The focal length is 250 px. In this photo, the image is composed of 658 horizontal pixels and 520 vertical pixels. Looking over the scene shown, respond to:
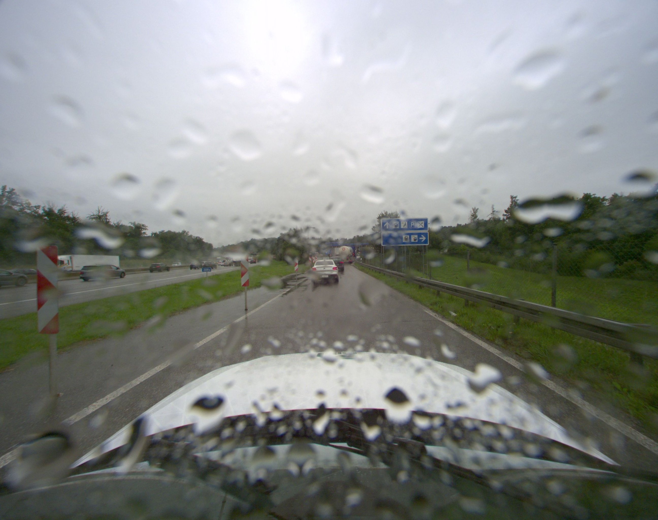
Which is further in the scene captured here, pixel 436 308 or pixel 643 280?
pixel 643 280

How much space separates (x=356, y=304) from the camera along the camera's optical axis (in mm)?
8076

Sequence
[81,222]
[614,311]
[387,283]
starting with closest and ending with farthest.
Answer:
[81,222] < [387,283] < [614,311]

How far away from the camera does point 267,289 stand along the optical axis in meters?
8.01

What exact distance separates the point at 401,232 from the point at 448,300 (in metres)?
16.0

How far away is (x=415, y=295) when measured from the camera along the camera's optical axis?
381 inches

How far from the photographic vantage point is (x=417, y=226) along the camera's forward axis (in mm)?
23380

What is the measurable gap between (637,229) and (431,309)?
77.6m

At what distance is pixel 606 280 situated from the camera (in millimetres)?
37240

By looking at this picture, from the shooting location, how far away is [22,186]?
2.75 metres

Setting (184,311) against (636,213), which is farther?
(636,213)

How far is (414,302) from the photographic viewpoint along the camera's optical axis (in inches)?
324

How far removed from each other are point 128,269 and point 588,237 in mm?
89674

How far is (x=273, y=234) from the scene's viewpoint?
26.5 ft

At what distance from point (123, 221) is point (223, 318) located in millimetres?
4725

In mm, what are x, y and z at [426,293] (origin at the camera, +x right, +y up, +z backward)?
(3655, -1379, -9734)

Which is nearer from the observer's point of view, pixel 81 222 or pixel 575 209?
pixel 81 222

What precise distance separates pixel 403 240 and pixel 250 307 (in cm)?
1846

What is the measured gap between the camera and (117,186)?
10.2 ft

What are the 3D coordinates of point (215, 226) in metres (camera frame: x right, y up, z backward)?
(-3.47, 0.91, -7.22)

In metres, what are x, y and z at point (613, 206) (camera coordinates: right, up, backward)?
(71.81, 13.27, -63.07)

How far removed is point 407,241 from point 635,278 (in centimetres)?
3821

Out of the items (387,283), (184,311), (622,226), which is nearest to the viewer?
(184,311)
